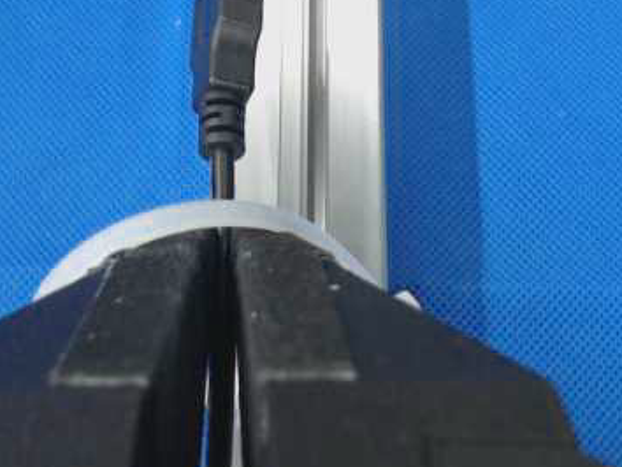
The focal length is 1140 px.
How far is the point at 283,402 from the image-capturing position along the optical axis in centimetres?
8.0

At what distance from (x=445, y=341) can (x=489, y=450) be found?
0.068 ft

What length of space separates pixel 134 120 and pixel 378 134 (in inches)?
2.36

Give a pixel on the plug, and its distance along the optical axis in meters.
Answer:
(229, 9), 0.163 meters

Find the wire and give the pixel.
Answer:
(222,172)

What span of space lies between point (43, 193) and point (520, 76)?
0.107 m

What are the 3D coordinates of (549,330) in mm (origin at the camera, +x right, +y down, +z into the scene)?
(47, 19, 230)

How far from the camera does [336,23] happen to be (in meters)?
0.222

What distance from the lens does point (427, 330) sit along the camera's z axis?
0.326 ft

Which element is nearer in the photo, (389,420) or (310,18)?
(389,420)

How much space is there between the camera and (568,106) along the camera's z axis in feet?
0.823

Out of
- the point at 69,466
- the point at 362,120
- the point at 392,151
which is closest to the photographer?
the point at 69,466

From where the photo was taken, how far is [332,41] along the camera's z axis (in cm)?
22.0

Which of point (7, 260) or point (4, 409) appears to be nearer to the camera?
point (4, 409)

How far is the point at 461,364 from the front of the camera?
3.51 inches

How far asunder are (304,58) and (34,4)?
0.238 feet

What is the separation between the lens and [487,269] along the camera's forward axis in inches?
9.23

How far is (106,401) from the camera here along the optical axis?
0.078m

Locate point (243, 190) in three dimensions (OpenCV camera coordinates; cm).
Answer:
(-1.2, -0.8, 20.7)
